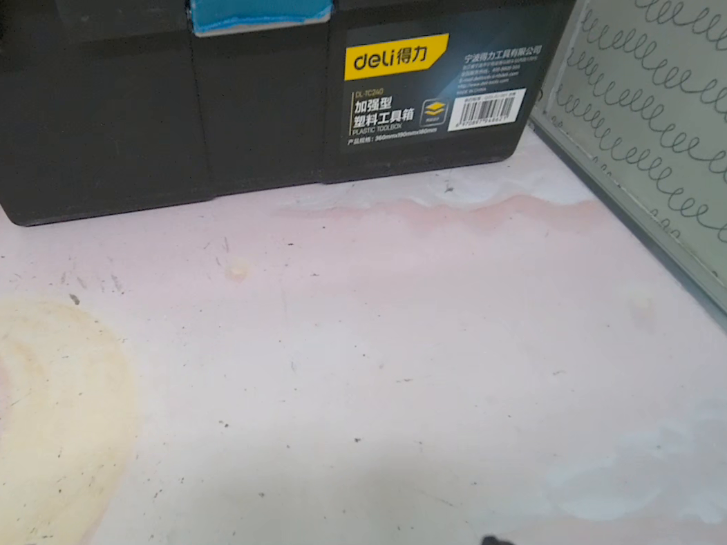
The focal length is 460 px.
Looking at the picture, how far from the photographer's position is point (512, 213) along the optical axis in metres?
0.306

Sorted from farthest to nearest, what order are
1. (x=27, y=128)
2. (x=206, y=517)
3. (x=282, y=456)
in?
(x=27, y=128)
(x=282, y=456)
(x=206, y=517)

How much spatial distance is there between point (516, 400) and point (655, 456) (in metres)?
0.050

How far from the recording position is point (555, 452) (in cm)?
20.0

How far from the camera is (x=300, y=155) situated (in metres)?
0.286

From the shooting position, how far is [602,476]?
0.644ft

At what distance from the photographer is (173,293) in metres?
0.233

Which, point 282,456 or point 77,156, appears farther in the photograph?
point 77,156

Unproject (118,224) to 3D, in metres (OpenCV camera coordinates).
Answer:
(-0.153, -0.029, 0.266)

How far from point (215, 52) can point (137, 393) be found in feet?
0.520

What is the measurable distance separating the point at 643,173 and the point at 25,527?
1.439 feet

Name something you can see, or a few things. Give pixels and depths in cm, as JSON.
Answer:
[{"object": "yellow-lidded toolbox", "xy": [168, 79], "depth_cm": 22.5}]

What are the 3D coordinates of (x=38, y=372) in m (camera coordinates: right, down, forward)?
(-0.153, 0.044, 0.188)

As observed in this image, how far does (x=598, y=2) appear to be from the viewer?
0.424m

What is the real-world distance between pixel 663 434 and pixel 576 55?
1.087 ft

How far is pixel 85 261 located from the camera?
0.792ft

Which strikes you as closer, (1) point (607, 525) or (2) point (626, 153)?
(1) point (607, 525)

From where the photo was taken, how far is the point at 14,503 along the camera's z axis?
148 mm
